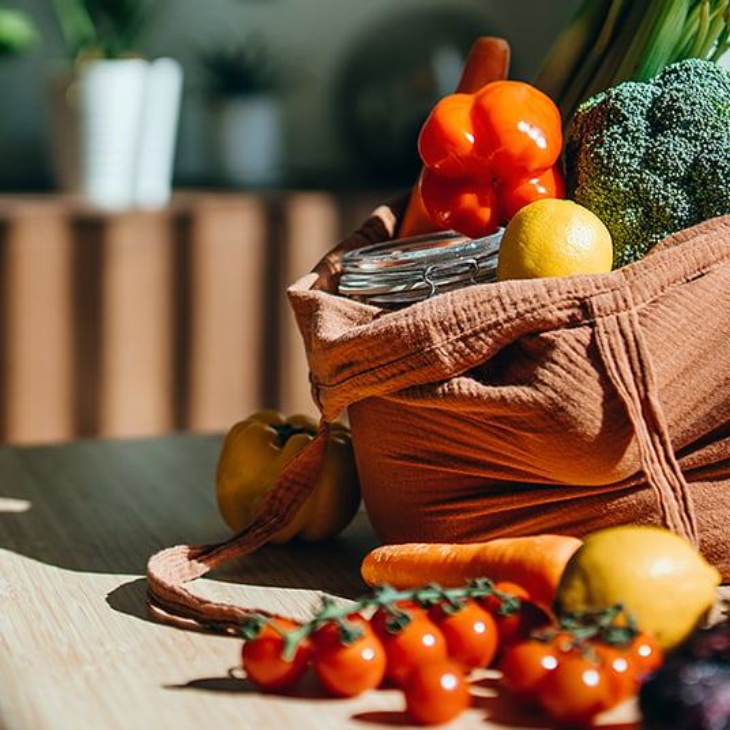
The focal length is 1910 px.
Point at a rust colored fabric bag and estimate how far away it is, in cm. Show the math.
Position in the image: (511, 409)
Opposite edges: (151, 560), (727, 356)
Size in pixels = sqrt((727 - 151)^2 + (560 - 356)^2) = 611 px
Actual size: about 33.5 cm
Distance = focal length * actual size / size in pixels = 1910 * 33.5 / 611 = 104.7 cm
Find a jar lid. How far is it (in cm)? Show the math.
Position in the image: (417, 267)
Opposite edges: (339, 281), (497, 254)
Size in pixels = sqrt((497 - 339)^2 + (281 - 254)^2) = 160 px
Actual size: about 9.5 cm
Distance = focal length * actual size / size in pixels = 1910 * 9.5 / 160 = 113.4 cm
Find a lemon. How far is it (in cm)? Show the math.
Position in the image: (642, 580)
Opposite edges: (568, 563), (714, 597)
Size in pixels = sqrt((714 - 568)^2 + (597 - 563)^2) = 150 px
Actual size: about 7.4 cm
Distance = focal length * actual size / size in pixels = 1910 * 7.4 / 150 = 94.2 cm
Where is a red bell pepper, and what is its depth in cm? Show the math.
Position in the image: (489, 155)
Opposite edges: (432, 218), (546, 96)
Size in pixels = sqrt((546 - 432)^2 + (218 - 96)^2) = 167 px
Actual size: about 10.1 cm
Distance = focal length * actual size / size in pixels = 1910 * 10.1 / 167 = 115.5 cm
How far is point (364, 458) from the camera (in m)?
1.145
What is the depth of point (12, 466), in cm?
145.3
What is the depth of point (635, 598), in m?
0.938
